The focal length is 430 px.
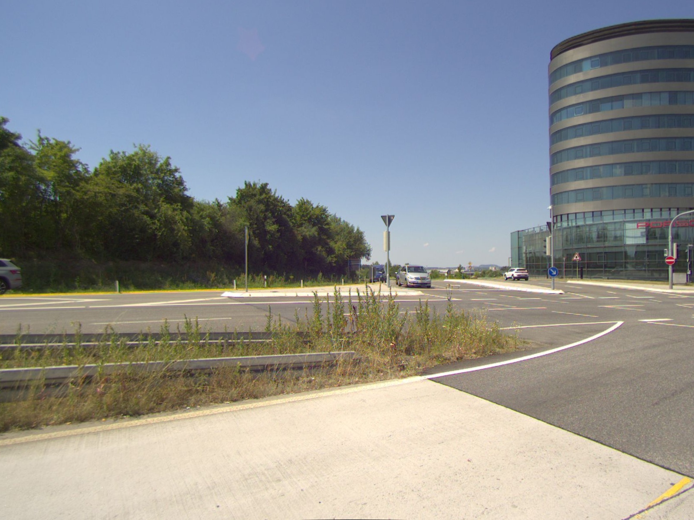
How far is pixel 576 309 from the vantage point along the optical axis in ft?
48.9

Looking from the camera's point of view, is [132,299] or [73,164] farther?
[73,164]

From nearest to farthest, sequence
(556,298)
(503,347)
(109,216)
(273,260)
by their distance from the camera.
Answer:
(503,347) → (556,298) → (109,216) → (273,260)

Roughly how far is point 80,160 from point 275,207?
22.3 meters

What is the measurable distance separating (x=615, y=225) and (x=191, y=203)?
57.1 m

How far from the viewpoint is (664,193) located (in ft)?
220

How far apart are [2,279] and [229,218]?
21.2m

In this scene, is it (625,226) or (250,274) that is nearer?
(250,274)

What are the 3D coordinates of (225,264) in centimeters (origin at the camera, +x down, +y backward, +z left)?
(46, -3999, 1131)

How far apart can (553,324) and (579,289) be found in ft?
59.1

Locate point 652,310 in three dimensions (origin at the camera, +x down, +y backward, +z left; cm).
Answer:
(173, -1497, -1089)

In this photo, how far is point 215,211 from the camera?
39215 mm

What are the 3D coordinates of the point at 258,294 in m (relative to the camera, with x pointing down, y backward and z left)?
(1.34, -17.08, 3.51)

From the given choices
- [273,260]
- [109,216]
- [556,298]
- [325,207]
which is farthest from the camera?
[325,207]

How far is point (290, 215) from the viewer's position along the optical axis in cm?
5788

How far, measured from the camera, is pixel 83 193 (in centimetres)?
2697

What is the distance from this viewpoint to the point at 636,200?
221ft

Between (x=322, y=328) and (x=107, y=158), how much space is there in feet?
106

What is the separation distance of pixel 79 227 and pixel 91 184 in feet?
13.3

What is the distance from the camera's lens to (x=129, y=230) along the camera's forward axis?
31107 mm

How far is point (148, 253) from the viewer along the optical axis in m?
33.1

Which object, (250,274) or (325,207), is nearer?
(250,274)

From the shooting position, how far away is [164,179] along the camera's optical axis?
34851 mm
